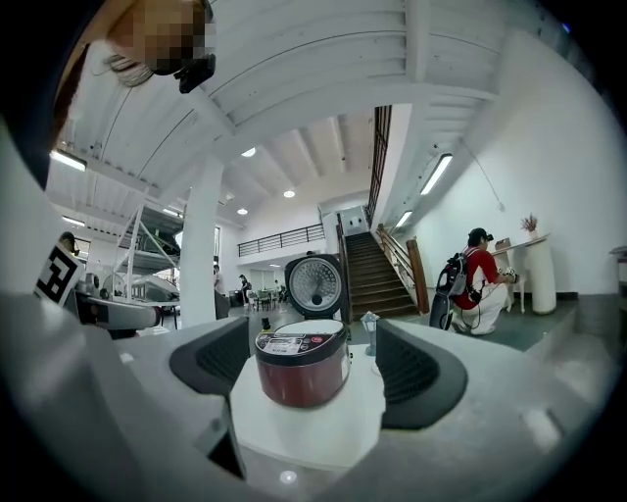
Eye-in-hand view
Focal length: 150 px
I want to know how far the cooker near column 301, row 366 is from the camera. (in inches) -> 10 in.
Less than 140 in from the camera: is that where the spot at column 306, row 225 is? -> No.
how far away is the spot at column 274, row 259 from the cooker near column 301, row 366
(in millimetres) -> 6678 mm.
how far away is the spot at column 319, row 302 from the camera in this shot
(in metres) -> 0.62 m.
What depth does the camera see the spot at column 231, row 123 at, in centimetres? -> 126 cm.
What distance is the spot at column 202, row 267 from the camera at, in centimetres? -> 116 cm.
